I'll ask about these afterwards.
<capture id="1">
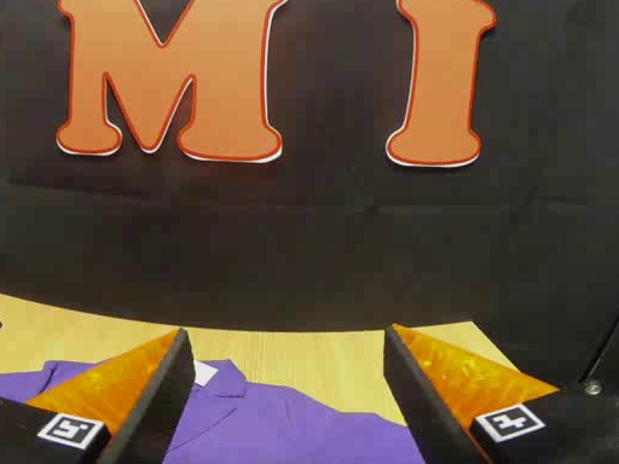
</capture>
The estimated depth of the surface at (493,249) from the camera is 68.0 cm.
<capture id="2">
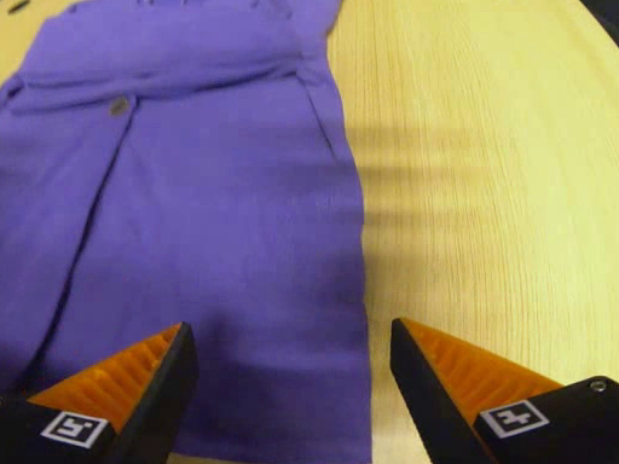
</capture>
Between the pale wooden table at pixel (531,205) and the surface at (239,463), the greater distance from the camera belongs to the pale wooden table at pixel (531,205).
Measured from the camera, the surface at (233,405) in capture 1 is 51.6 cm away.
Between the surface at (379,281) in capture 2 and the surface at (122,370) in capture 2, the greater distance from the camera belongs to the surface at (379,281) in capture 2.
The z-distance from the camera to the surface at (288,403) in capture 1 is 53.1 cm.
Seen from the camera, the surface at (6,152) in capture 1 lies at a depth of 52.3 cm.
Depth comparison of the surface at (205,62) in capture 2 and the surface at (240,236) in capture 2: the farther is the surface at (205,62) in capture 2.
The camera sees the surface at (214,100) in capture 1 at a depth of 49.9 cm.
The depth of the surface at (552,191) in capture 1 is 61.9 cm.
